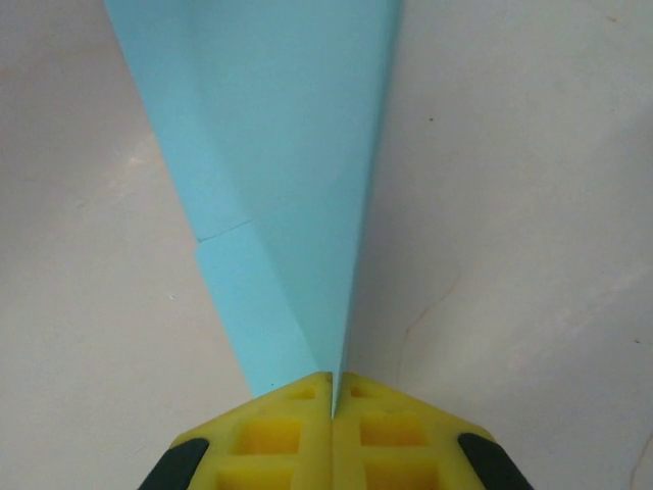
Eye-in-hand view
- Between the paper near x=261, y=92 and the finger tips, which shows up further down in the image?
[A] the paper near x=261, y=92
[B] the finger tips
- [B] the finger tips
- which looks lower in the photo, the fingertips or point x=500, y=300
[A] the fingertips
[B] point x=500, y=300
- [A] the fingertips
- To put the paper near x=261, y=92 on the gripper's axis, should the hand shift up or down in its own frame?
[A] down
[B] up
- [B] up
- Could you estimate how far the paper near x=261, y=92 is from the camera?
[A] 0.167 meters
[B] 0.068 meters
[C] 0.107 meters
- [C] 0.107 meters
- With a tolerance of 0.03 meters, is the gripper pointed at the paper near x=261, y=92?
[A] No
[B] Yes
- [A] No
